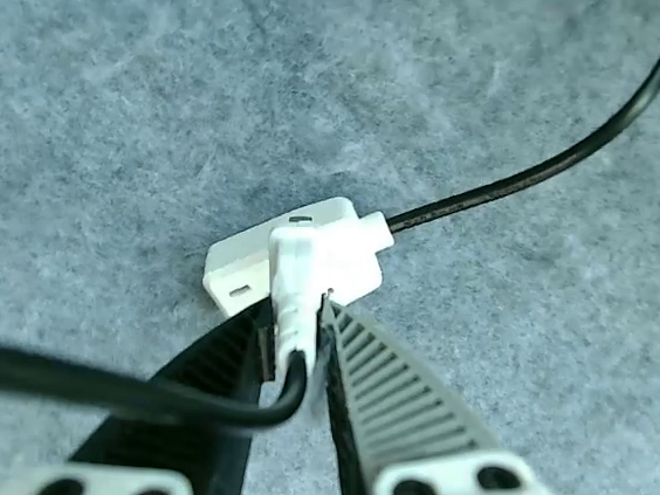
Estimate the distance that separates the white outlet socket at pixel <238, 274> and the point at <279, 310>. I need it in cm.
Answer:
3.3
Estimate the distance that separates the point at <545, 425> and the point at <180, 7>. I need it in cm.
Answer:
20.4
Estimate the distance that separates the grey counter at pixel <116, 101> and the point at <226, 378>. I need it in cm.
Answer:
9.2
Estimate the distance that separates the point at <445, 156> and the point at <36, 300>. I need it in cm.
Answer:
14.3
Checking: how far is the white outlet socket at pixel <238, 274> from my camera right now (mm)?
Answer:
155
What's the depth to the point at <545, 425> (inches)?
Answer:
8.7
